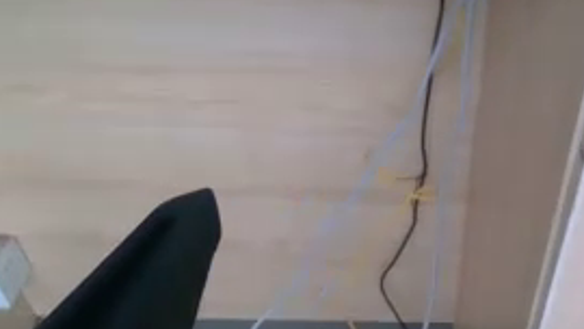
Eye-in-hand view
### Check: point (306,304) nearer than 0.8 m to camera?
No.

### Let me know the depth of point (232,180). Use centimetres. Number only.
113.3

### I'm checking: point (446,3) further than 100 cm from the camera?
No.

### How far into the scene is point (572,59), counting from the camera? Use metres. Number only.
0.364

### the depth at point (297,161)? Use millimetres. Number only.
1086

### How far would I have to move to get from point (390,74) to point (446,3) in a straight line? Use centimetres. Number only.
12.8

